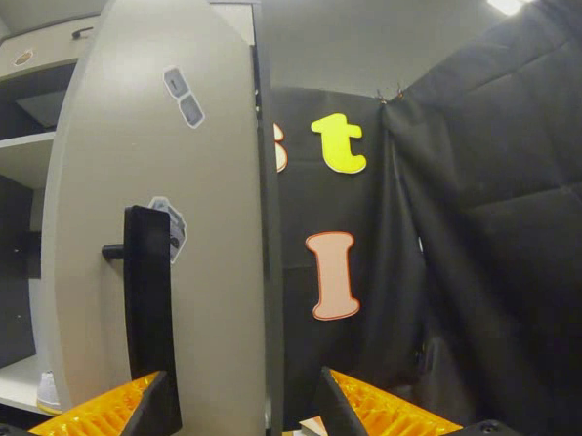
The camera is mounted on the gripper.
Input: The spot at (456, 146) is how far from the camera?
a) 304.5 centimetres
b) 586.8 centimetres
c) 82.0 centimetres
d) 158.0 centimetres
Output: c
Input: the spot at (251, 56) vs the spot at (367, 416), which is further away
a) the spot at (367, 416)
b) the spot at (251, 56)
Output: b
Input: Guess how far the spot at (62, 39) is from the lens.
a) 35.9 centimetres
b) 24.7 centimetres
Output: a
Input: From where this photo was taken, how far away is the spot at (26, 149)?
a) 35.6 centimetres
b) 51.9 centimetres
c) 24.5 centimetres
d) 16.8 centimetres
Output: a
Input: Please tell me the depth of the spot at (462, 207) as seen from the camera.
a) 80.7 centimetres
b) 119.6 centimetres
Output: a
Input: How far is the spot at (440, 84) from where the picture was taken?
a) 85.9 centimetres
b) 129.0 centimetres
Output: a
